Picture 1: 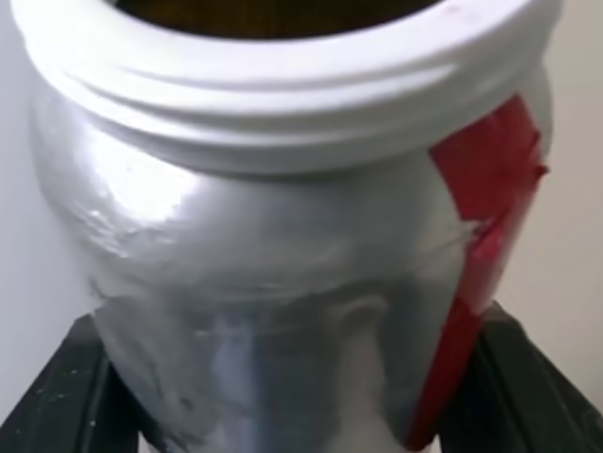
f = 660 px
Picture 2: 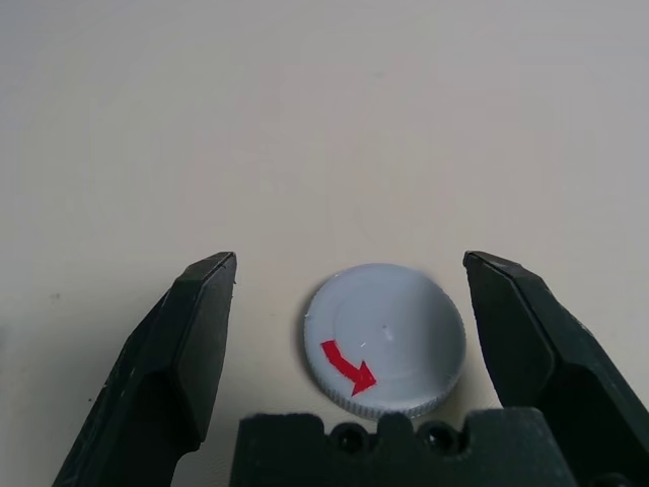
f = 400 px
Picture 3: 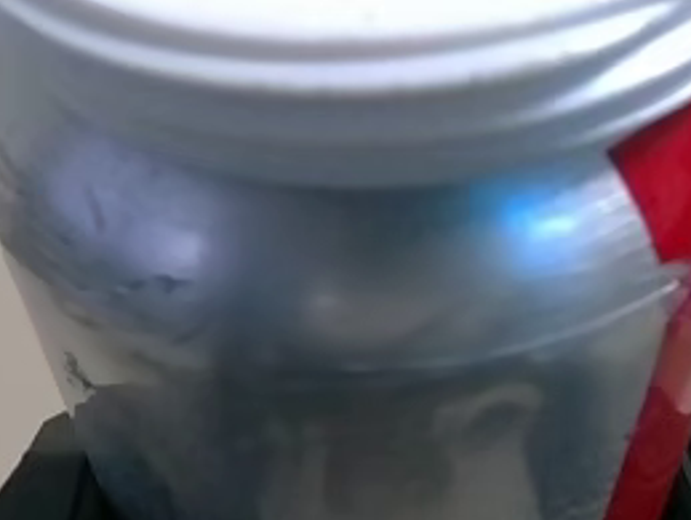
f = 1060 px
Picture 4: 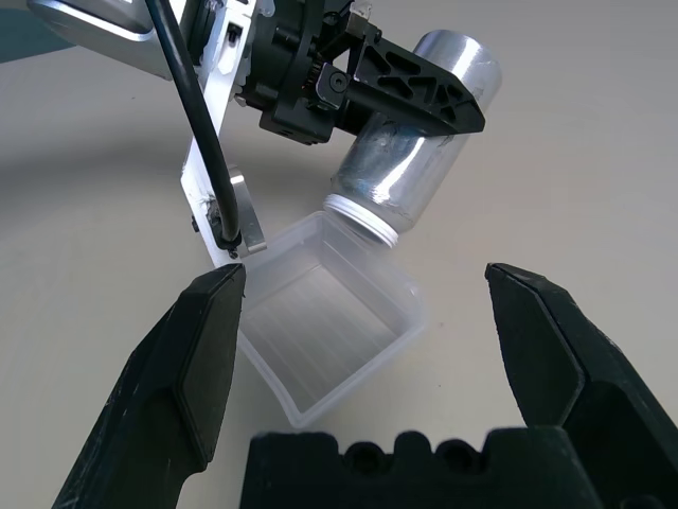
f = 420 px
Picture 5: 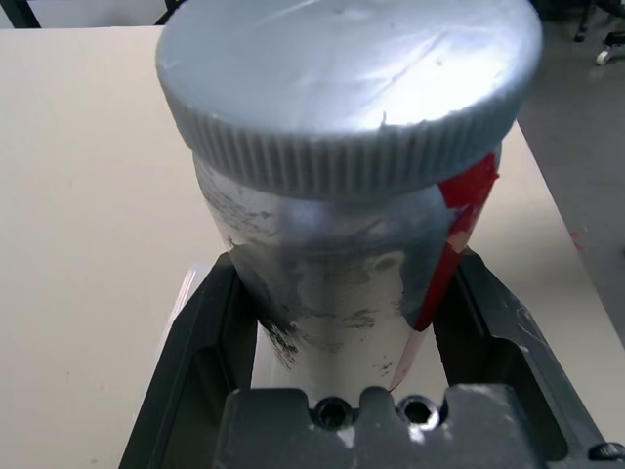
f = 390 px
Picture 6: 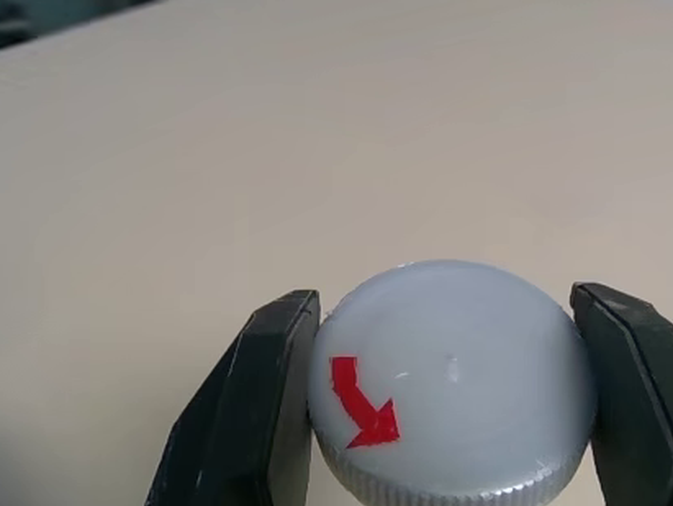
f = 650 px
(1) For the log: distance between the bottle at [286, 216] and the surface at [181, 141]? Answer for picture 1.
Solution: 1.1 centimeters.
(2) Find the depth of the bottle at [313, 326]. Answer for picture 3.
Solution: 5.8 centimeters.
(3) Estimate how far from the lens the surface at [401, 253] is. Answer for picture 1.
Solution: 6.0 centimeters.
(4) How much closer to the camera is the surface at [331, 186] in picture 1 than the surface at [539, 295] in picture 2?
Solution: 3.5 centimeters.
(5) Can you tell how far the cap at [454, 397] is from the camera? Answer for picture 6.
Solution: 10.1 centimeters.
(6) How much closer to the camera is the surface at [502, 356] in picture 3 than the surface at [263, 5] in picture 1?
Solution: 2.0 centimeters.
